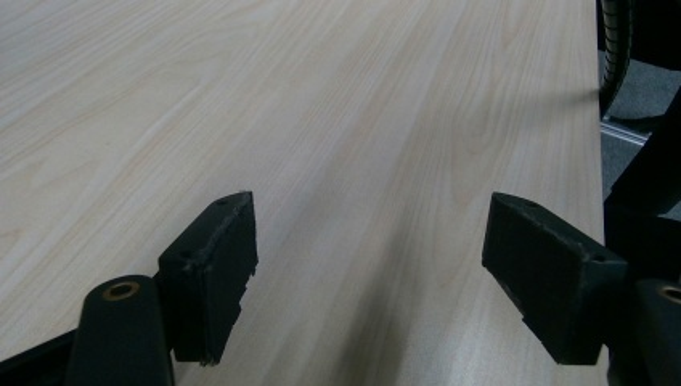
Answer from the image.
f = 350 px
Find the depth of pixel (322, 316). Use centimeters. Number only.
13.6
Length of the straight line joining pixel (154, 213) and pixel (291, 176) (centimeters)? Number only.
6.3
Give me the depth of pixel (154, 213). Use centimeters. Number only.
15.4
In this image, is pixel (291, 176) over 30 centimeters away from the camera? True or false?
False
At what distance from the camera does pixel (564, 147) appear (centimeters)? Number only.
20.0
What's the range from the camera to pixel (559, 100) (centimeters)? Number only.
22.4
